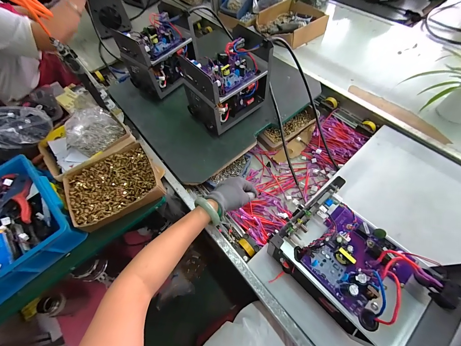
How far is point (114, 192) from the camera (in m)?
0.506
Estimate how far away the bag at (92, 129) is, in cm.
57.4
